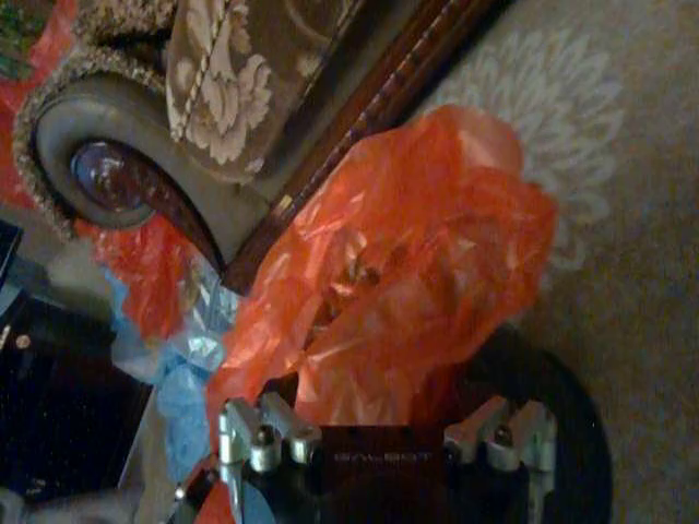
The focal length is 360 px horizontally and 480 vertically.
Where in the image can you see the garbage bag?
[415, 274]

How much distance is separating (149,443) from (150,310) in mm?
843

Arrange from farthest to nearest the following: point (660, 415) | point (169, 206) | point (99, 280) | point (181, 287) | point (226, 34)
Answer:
point (99, 280) > point (181, 287) > point (169, 206) > point (226, 34) > point (660, 415)

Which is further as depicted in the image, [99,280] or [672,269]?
[99,280]

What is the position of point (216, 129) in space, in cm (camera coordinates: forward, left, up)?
(62.5, 23.8, 18.6)

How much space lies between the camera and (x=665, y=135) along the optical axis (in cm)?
41.5

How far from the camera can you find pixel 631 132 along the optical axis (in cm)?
44.4

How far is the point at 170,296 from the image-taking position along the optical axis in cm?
100.9

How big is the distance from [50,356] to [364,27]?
1831 mm

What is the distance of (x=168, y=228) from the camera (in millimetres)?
983

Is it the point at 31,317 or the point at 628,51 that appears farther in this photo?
the point at 31,317

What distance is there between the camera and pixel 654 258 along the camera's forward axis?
0.389m

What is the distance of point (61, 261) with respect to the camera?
1.864m

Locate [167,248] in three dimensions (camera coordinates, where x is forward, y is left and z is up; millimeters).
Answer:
(997, 519, 45)

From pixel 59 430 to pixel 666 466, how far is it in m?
2.173

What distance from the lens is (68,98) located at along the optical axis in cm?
66.4

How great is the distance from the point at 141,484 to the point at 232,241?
1.088 meters

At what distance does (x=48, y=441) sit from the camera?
163.5 cm
